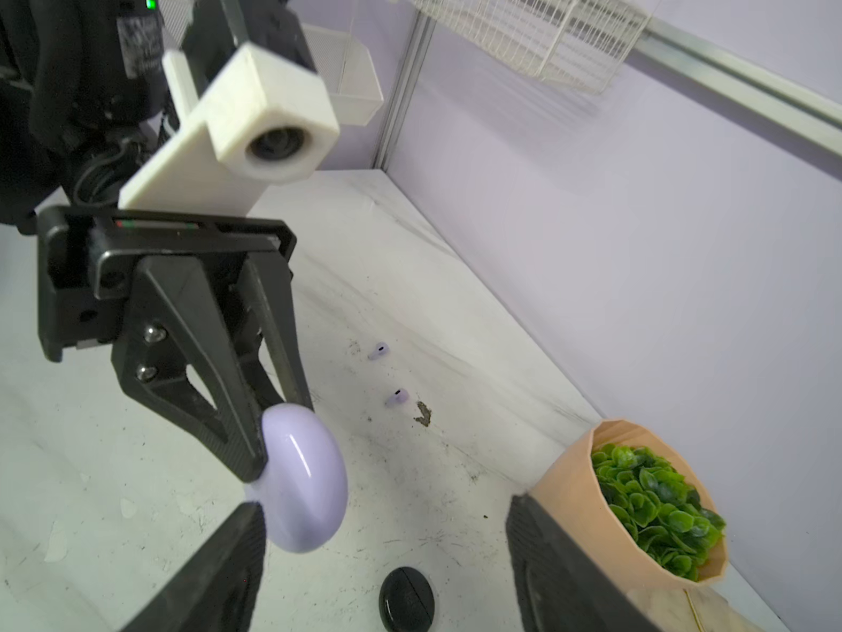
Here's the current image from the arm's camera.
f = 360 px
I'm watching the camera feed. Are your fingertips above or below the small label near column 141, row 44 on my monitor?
below

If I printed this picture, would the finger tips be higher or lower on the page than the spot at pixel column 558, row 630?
higher

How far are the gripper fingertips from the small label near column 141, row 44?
20.2 centimetres

